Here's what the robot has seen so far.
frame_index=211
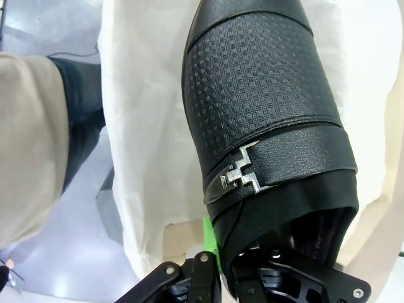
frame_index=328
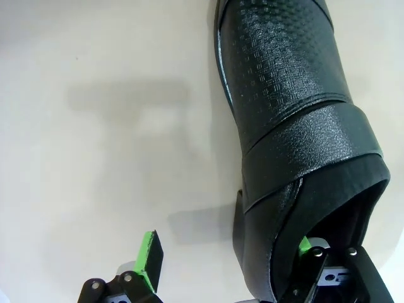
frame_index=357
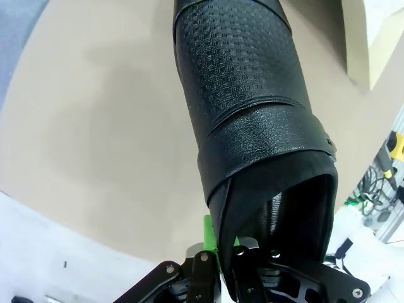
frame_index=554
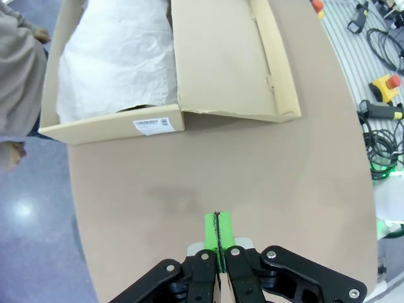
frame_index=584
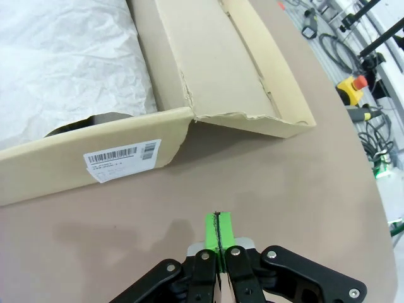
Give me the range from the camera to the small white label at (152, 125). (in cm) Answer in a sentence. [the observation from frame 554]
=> I'd estimate 32.7 centimetres.
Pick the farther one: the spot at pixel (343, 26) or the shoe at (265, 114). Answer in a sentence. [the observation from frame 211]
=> I'd go with the spot at pixel (343, 26).
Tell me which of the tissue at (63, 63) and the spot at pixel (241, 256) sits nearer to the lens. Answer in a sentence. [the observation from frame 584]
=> The spot at pixel (241, 256) is the nearer one.
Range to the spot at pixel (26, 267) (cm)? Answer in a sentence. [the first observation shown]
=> It's about 132.7 centimetres away.
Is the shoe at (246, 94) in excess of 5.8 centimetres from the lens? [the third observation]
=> Yes.
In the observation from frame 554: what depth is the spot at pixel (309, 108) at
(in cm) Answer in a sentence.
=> That's 41.5 centimetres.
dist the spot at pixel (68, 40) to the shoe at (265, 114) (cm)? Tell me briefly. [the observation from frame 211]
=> approx 127.6 centimetres
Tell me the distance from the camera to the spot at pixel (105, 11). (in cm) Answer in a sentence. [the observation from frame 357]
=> It's about 19.6 centimetres away.
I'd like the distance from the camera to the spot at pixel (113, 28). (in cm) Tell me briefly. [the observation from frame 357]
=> Looks like 20.8 centimetres.
